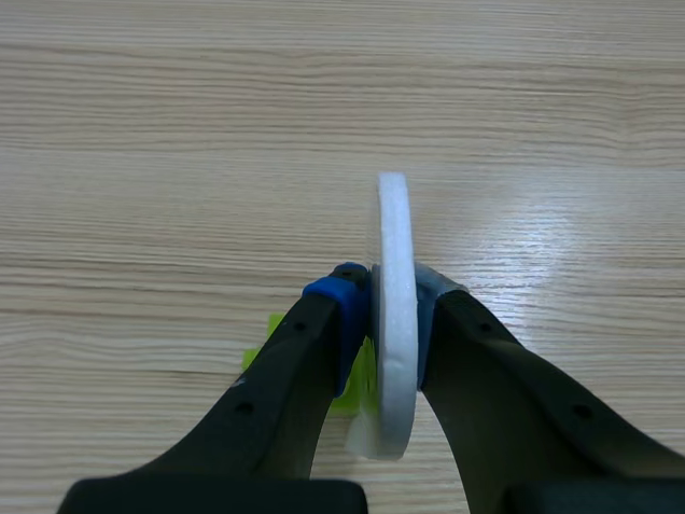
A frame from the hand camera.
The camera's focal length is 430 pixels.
Operator: What's the camera depth reading for the spot at (18, 296)?
Robot: 0.185 m.
Operator: dist the spot at (518, 360) to the spot at (461, 352)?
Robot: 0.016 m.
Operator: Guess how far the spot at (236, 102) is from the lens.
Robot: 0.236 m.
Operator: What's the z-distance of the white disc @ (394, 212) from the camera?
Robot: 0.100 m.
Operator: Need the farther of the spot at (461, 352) and the spot at (661, 362) from the camera.
Robot: The spot at (661, 362).
Operator: Depth reading at the spot at (257, 396)?
Robot: 0.071 m.
Operator: Find the distance between the spot at (658, 33) and the camera.
Robot: 0.258 m.
